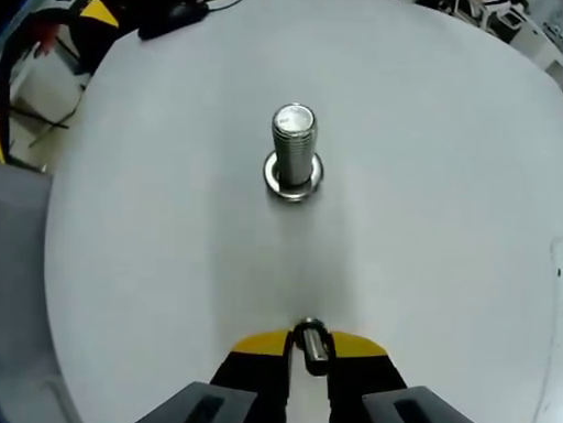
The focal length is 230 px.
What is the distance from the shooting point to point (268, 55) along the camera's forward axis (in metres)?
0.189

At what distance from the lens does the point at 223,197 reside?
0.151 m

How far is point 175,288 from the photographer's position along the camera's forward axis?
0.448 feet

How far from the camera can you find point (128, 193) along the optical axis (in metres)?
0.158

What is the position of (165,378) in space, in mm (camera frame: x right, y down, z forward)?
(-86, 114, 119)

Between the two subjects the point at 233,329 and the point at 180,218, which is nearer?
the point at 233,329

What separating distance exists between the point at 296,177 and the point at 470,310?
0.514 feet

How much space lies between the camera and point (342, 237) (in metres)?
0.140

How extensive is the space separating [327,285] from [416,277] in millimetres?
60

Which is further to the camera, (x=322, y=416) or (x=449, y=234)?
(x=449, y=234)

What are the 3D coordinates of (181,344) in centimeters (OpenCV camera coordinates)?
(-6.8, 8.5, 12.6)

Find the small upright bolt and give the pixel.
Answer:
(312, 343)

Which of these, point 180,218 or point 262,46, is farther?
point 262,46

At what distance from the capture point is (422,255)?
133 millimetres

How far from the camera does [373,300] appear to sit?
12.8cm

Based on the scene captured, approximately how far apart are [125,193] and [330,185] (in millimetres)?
157

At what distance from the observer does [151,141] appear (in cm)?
16.9

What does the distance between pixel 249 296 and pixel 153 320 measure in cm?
7.3
